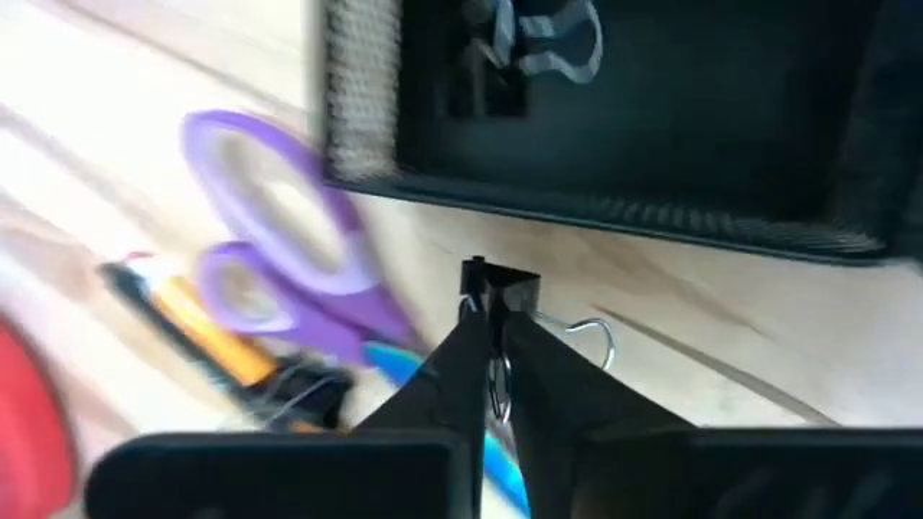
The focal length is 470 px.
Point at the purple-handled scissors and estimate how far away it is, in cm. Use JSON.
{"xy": [338, 310], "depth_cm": 14.7}
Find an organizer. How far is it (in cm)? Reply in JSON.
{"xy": [736, 139], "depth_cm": 9.9}
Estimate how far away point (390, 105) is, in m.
0.126
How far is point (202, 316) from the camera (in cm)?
18.0
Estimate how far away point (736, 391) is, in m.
0.113
